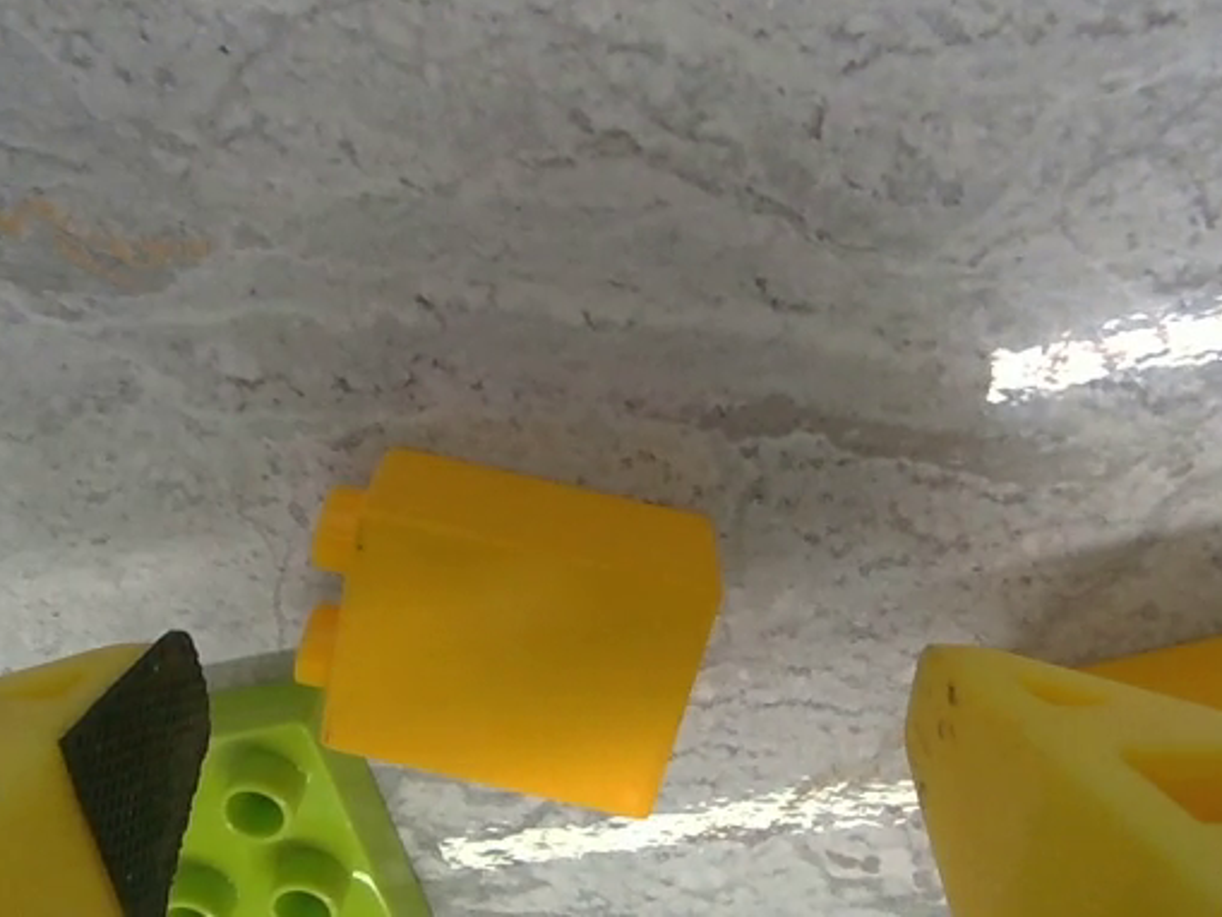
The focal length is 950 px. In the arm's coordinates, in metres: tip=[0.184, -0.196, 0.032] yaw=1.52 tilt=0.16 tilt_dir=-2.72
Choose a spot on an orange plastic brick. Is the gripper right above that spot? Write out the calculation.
Orange plastic brick: pixel (519, 630)
Where the gripper would land: (552, 659)
Error right in the picture ≈ -0.003 m
Error up in the picture ≈ 0.004 m
Picture right, in the arm's axes = (cos(yaw), sin(yaw)) = (cos(1.52), sin(1.52)) = (0.051, 0.999)
Picture up, in the arm's axes = (-sin(yaw), cos(yaw)) = (-0.999, 0.051)
Move = error right × picture right + error up × picture up = -0.003 × (0.051, 0.999) + 0.004 × (-0.999, 0.051) = (-0.004, -0.003) m
Goal = tip + move = (0.184, -0.196) + (-0.004, -0.003) = (0.180, -0.199) m
Distance to move = √((-0.004)² + (-0.003)²) = 0.005 m
Lined up (within 0.02 m)? 0.005 < 0.02, so yes
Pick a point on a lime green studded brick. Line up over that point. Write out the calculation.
Lime green studded brick: pixel (272, 834)
Where the gripper would land: (552, 659)
Error right in the picture ≈ -0.036 m
Error up in the picture ≈ -0.033 m
Picture right, in the arm's axes = (cos(yaw), sin(yaw)) = (cos(1.52), sin(1.52)) = (0.051, 0.999)
Picture up, in the arm's axes = (-sin(yaw), cos(yaw)) = (-0.999, 0.051)
Move = error right × picture right + error up × picture up = -0.036 × (0.051, 0.999) + (-0.033) × (-0.999, 0.051) = (0.031, -0.038) m
Goal = tip + move = (0.184, -0.196) + (0.031, -0.038) = (0.215, -0.234) m
Distance to move = √(0.031² + (-0.038)²) = 0.049 m
Already lined up (within 0.02 m)? 0.049 ≥ 0.02, so no
